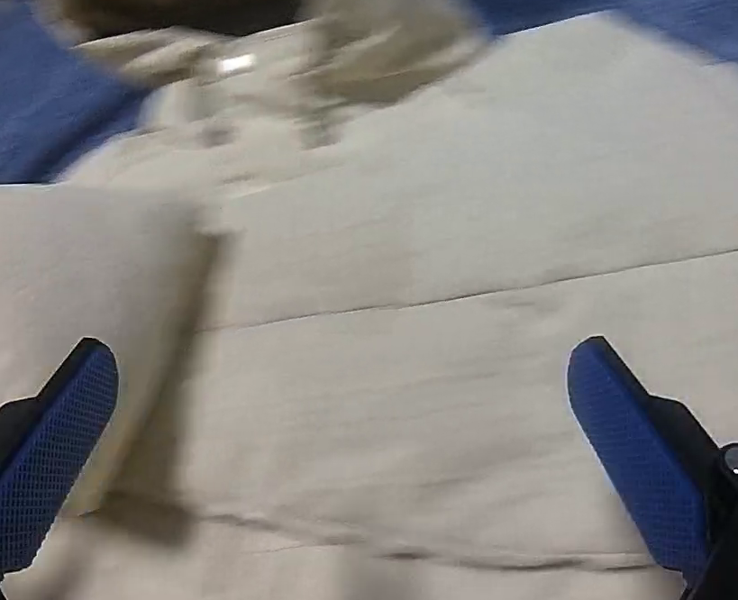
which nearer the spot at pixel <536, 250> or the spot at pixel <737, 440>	spot at pixel <737, 440>
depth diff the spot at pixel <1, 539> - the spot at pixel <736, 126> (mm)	-155
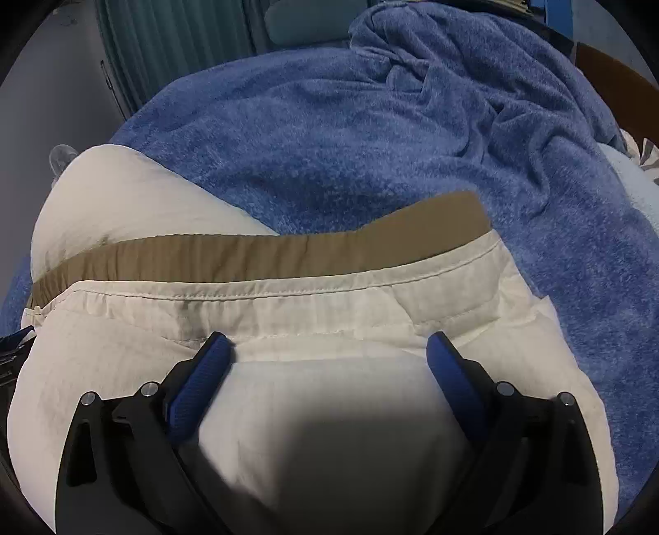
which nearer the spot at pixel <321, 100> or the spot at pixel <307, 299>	spot at pixel <307, 299>
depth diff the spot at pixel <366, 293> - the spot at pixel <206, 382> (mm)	27
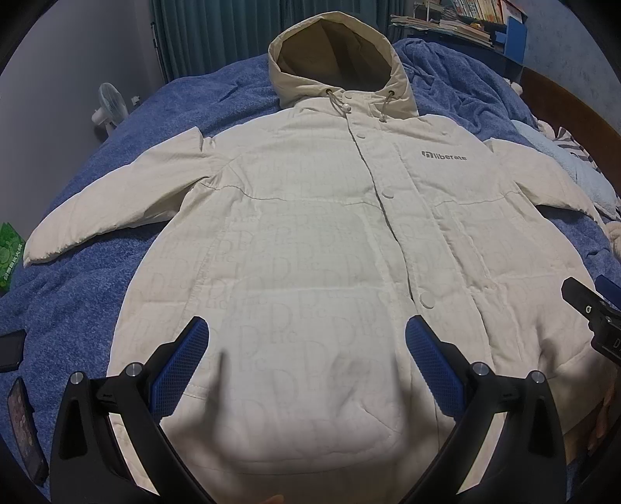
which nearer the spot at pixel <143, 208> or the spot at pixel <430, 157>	spot at pixel <143, 208>
